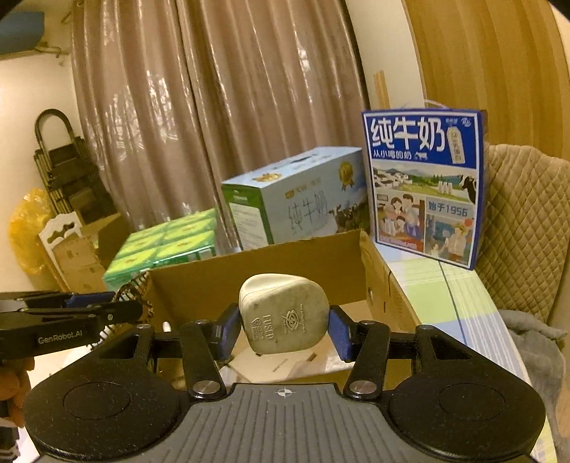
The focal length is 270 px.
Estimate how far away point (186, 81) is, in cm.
119.6
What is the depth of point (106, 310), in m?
0.171
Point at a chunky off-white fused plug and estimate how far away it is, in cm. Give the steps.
Position in the image: (285, 310)
Edge pixels: (241, 316), (329, 308)
Apparent size = sqrt((329 - 241)^2 + (316 - 308)^2) = 88 px
Actual size ≈ 4.2 cm
Depth = focal length * actual size / apparent size = 270 * 4.2 / 88 = 12.9 cm
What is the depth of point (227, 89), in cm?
119.7
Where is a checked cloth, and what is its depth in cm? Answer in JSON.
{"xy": [463, 302], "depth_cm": 34.8}
